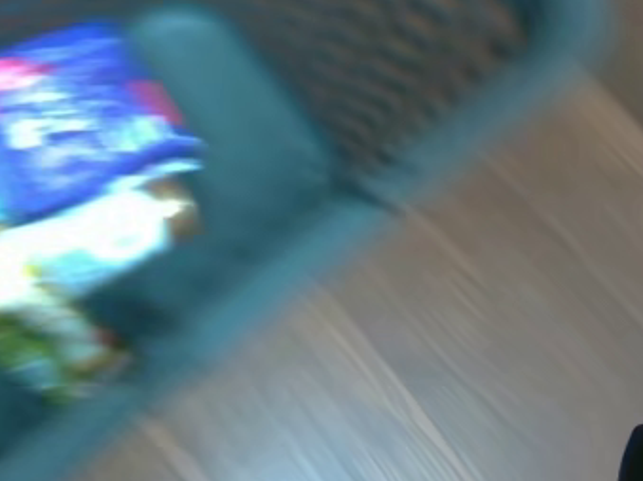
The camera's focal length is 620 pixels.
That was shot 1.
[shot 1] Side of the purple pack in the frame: left.
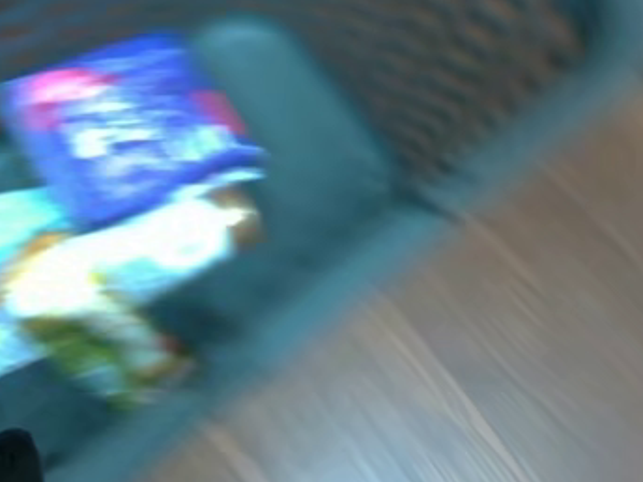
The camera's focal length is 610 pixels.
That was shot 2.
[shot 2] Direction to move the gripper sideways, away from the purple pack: right.
